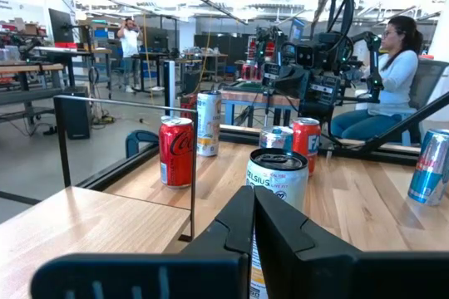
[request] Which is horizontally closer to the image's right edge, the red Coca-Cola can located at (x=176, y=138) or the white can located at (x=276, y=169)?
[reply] the white can
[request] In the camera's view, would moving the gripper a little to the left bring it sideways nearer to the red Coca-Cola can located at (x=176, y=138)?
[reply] yes
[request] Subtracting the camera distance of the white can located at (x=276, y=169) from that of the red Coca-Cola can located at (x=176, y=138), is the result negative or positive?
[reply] positive
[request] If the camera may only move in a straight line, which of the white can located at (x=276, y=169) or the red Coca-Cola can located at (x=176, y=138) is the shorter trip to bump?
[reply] the white can
